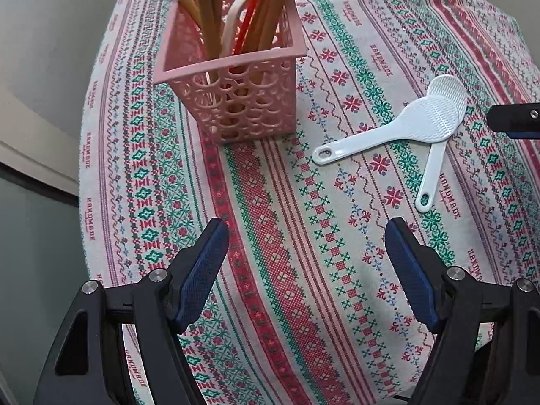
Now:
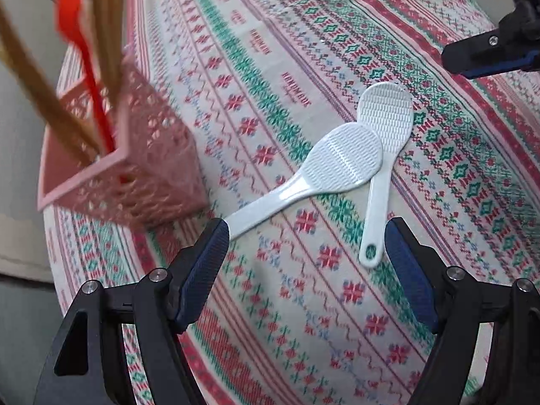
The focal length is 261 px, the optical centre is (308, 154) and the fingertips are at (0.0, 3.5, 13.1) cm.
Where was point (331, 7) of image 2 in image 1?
[411, 4]
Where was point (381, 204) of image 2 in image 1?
[436, 164]
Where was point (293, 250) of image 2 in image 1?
[366, 185]
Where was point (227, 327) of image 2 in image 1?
[290, 248]
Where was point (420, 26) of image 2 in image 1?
[478, 41]
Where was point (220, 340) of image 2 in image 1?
[280, 261]
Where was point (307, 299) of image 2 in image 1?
[369, 230]
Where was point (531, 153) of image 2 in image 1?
out of view
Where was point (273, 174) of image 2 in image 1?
[357, 120]
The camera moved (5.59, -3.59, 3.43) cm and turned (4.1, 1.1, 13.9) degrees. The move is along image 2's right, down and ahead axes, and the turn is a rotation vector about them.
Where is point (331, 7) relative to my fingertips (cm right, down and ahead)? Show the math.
In image 1: (411, 4)
Lens distortion: too large to triangulate
Estimated depth: about 27.8 cm
Right of the camera: about 2.7 cm
Down from the camera: about -17.8 cm
Offset = (right, down, depth) - fingertips = (2.7, -17.8, 27.8) - (0.0, 3.5, 13.1) = (2.7, -21.3, 14.7) cm
Is that point where the fingertips would close? no
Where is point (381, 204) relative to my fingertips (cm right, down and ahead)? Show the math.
In image 1: (436, 164)
Lens distortion: large, but it mostly cancels out here
Corrected for the turn = (436, 164) rotated by (-4.1, -1.1, -13.9) degrees = (431, 152)
Parallax in y = 152 - 204 = -52 px
Pixels from centre = 152 - 154 = -2 px
Depth = (focal length * move down - pixels from centre * move ahead) / parallax = (261 * (-3.59) - (-2) * 3.43) / (-52) = (-936.99 - (-6.86)) / (-52) = -930.13 / (-52) = 17.9 cm
Right of the camera: about 5.2 cm
Down from the camera: about 3.5 cm
Offset = (right, down, depth) - fingertips = (5.2, 3.5, 17.9) - (0.0, 3.5, 13.1) = (5.2, 0.0, 4.8) cm
Is that point where the fingertips would close? no
